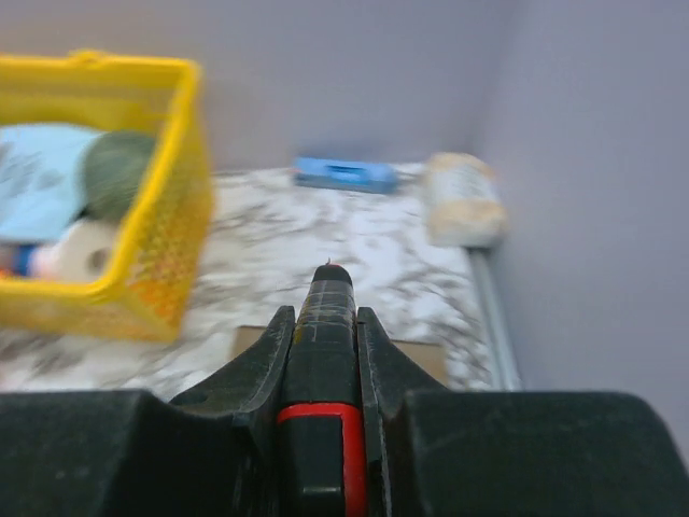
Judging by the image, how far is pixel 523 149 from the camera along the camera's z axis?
571 millimetres

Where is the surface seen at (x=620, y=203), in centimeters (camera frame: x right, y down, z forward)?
(25.8, -5.5, 39.5)

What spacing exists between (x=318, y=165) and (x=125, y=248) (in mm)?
387

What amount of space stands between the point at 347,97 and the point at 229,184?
24.9 cm

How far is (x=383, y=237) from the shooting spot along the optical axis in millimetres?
671

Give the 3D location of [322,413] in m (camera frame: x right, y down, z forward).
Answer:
(-0.005, 0.032, 0.088)

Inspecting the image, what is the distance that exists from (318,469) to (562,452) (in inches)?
2.23

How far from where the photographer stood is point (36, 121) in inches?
23.33

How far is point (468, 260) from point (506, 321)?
0.108 m

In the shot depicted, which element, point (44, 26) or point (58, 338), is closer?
point (44, 26)

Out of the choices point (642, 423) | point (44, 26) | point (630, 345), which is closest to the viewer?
point (642, 423)

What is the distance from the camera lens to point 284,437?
0.087 meters

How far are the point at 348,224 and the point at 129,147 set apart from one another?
13.00 inches

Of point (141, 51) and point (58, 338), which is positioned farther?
point (58, 338)

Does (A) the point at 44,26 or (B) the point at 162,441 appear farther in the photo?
(A) the point at 44,26

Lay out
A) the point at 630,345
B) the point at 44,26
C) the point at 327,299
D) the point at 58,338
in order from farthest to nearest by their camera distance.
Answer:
the point at 58,338 → the point at 44,26 → the point at 630,345 → the point at 327,299

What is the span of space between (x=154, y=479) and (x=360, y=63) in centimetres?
61.9

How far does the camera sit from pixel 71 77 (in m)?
0.529

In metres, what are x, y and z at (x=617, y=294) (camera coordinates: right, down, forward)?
(0.262, 0.033, 0.406)

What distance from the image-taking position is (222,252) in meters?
0.658

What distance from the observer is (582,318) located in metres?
0.461

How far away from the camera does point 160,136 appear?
0.600 m

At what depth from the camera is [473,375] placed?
1.851 feet
